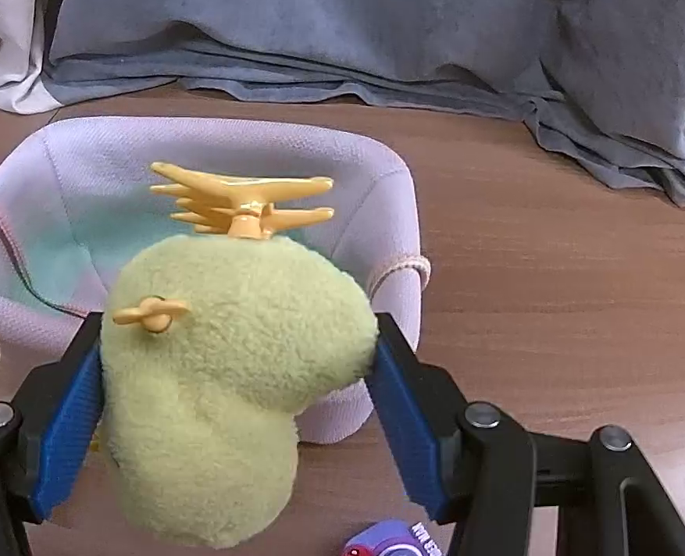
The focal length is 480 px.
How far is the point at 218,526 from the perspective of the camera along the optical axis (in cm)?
9.0

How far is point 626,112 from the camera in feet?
1.226

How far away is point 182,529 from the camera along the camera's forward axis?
89 mm

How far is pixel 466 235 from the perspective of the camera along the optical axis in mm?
378

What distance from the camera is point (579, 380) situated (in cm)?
30.5

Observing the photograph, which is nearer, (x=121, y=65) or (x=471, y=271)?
(x=471, y=271)

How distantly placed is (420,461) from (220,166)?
227 mm

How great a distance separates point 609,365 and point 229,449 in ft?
1.037

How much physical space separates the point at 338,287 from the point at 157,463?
5.3 cm

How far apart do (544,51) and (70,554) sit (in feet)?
1.912

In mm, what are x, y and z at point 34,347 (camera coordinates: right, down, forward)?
(-130, 36, 176)

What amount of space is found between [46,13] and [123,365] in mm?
490

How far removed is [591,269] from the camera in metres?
0.367

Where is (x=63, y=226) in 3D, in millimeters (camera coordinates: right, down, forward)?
(-179, -29, 272)

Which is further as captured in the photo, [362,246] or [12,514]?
[362,246]

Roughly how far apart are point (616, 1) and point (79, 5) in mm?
492

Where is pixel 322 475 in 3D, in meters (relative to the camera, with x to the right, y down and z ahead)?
(-0.007, 0.113, 0.258)

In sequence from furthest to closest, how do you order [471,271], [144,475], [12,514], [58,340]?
[471,271], [58,340], [144,475], [12,514]

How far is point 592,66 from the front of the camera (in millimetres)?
381

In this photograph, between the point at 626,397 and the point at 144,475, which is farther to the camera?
the point at 626,397

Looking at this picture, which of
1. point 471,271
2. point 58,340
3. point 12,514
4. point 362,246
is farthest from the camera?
point 471,271

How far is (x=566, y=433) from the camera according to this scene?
0.282m

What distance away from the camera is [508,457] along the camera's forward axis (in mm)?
72
